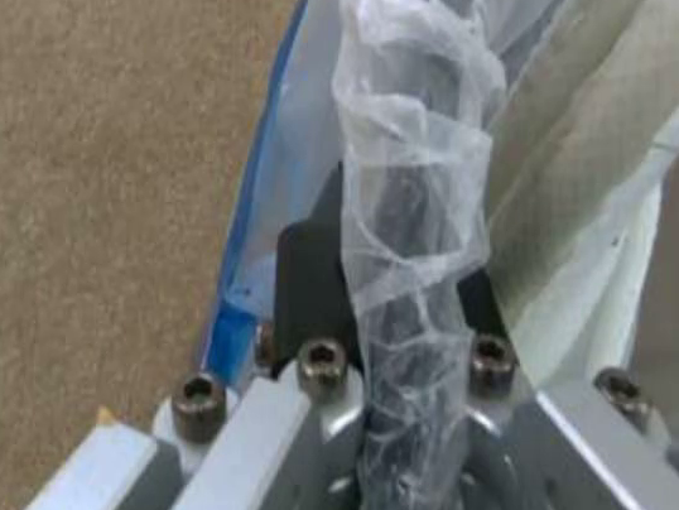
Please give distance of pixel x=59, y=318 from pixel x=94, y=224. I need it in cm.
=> Approx. 4.5 cm
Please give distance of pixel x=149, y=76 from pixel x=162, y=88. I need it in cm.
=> Approx. 1.0 cm
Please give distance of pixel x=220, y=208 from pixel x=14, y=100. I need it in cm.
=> Approx. 13.4 cm
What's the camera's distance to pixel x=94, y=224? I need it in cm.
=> Approx. 35.3 cm
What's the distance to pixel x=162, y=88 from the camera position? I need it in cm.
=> Approx. 38.5 cm
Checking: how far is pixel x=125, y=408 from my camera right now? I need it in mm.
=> Approx. 338 mm
